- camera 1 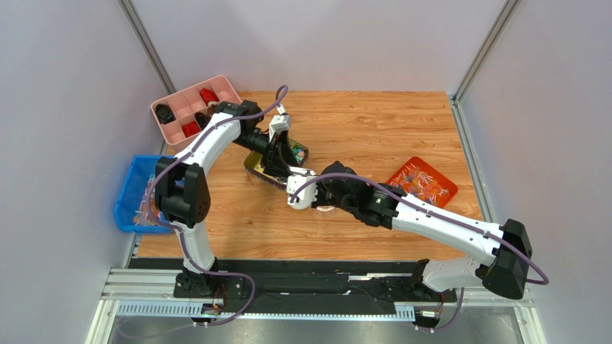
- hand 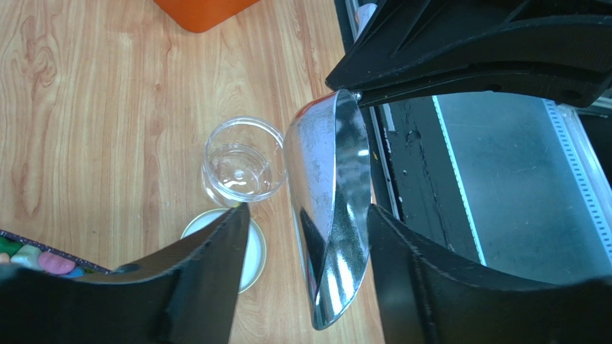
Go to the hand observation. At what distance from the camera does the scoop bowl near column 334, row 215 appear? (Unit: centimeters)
12.7 cm
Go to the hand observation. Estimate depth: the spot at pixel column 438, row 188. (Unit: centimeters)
45.6 cm
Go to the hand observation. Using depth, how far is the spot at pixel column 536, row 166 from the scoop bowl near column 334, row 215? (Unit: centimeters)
62.0 cm
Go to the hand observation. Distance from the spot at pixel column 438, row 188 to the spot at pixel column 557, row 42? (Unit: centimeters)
35.7 cm
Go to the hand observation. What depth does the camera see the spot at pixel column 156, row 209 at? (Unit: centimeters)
30.0 cm
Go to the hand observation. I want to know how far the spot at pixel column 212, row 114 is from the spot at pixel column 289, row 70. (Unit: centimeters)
13.2 cm
